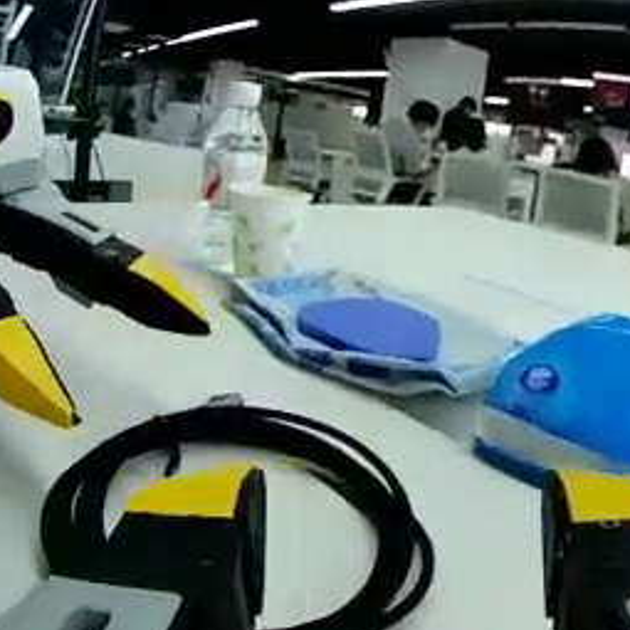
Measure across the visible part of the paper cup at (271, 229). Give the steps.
Real size ≈ 5.6 cm
Edges: (233, 229), (300, 229)
Apparent size = 300 - 233 = 67 px
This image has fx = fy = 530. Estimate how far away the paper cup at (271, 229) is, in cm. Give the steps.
Distance = focal length · real size / apparent size = 530 · 5.6 / 67 = 44.3 cm
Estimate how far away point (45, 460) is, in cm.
16.4
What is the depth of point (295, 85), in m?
5.161
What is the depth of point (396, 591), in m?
0.129
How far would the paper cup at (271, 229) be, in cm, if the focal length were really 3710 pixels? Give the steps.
Distance = focal length · real size / apparent size = 3710 · 5.6 / 67 = 310.1 cm
